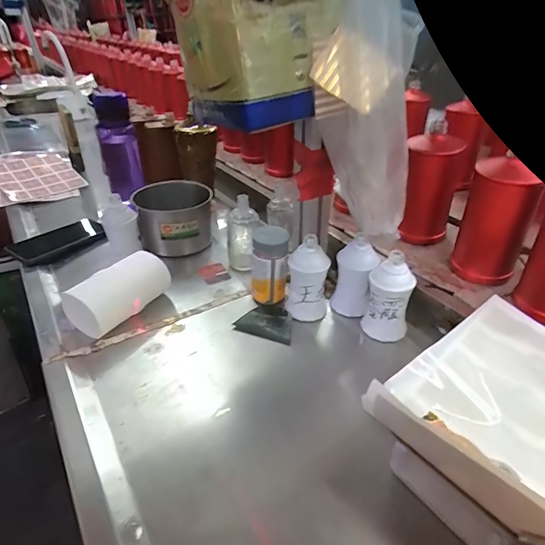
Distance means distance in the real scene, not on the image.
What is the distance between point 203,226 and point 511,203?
1.529 ft

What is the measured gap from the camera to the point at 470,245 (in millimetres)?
581

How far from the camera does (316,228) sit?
0.594 metres

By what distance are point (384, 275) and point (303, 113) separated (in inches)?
8.54

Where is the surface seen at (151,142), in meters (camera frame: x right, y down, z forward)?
(-0.289, -0.311, 0.944)

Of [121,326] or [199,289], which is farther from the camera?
[199,289]

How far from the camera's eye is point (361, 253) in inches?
20.79

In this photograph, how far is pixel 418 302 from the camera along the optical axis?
1.825 ft

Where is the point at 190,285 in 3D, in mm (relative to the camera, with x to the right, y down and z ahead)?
(-130, 21, 624)

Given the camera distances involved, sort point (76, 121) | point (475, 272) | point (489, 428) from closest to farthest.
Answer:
1. point (489, 428)
2. point (475, 272)
3. point (76, 121)

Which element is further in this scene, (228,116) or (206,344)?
(206,344)

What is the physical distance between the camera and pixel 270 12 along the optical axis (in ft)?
1.175

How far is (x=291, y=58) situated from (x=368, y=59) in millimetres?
78

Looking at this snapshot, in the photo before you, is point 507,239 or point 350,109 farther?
point 507,239

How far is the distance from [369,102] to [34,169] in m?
0.881

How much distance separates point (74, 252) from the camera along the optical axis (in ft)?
2.371

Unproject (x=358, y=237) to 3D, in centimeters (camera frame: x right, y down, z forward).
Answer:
(11.6, -4.7, 53.0)

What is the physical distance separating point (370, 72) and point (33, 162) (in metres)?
0.912

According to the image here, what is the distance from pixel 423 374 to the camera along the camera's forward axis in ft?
1.257

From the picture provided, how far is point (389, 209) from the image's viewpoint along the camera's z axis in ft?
1.459

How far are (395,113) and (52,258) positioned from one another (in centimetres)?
59.3

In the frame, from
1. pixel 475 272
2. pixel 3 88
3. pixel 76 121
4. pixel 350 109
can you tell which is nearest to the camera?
pixel 350 109

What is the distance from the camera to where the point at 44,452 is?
1044mm
